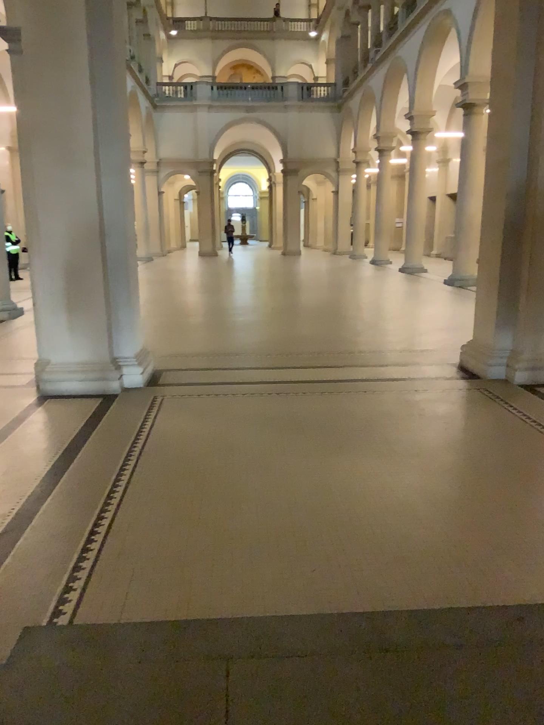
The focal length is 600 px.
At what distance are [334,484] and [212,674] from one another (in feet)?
5.28

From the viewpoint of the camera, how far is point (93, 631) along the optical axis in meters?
2.27

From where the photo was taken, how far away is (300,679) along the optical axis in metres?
2.03

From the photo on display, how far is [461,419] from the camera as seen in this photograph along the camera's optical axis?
460cm

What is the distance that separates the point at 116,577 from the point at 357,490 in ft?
4.75

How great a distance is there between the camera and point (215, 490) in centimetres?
347

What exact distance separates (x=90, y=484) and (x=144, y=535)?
0.73 meters

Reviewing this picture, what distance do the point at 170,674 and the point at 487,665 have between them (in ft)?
3.61

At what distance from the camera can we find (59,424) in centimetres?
457

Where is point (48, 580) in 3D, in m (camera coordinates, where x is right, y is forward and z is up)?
(-0.95, 2.58, -0.97)

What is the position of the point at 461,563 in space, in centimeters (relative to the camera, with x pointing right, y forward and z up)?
(86, 270, -94)

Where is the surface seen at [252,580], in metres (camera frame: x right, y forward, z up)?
(-0.08, 2.59, -0.97)

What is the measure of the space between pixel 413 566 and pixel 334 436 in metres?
1.68

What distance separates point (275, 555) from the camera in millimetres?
2781

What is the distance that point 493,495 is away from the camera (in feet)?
11.0

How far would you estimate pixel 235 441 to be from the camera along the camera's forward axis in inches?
166

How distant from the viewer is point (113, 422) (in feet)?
15.2
